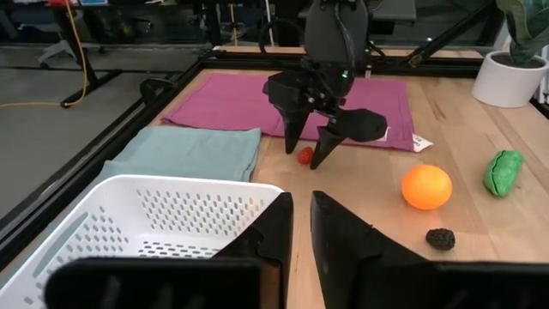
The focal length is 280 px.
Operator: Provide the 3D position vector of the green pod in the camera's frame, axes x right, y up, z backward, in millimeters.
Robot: (301, -8, -360)
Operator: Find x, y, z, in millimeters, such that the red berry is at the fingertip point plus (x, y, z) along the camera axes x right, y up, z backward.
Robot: (32, 24, -304)
